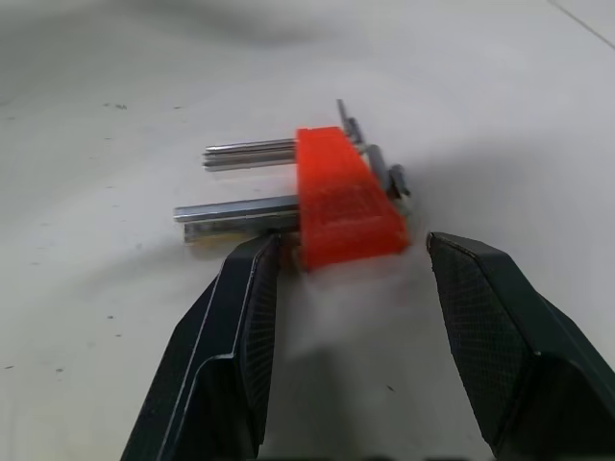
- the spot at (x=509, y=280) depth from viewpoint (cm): 6.9
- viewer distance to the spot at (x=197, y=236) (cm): 11.2
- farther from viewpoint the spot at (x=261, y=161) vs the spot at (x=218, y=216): spot at (x=261, y=161)
